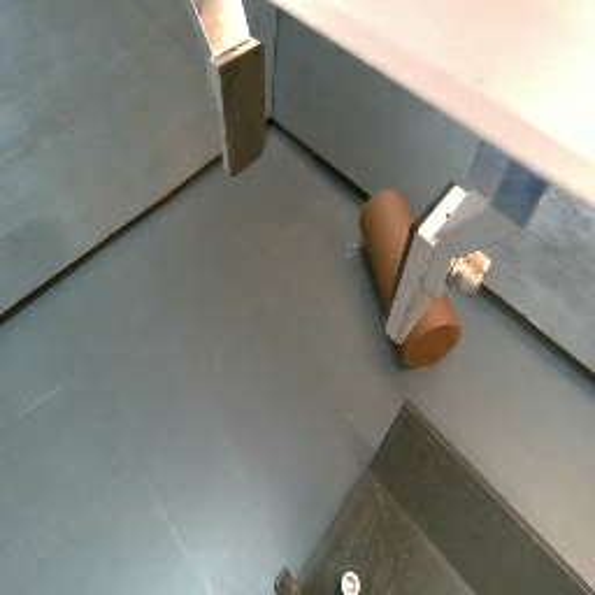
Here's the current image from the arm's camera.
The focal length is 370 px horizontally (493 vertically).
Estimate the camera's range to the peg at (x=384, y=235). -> 10.8 in
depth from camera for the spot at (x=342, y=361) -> 10.4 in
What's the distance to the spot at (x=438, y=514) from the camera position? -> 7.9 in
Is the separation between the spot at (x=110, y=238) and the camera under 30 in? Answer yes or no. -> Yes
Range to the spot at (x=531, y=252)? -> 10.5 in
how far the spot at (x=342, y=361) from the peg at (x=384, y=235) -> 3.1 in
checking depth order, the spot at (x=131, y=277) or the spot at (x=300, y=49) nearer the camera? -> The spot at (x=131, y=277)
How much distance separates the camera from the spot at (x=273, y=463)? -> 9.1 in
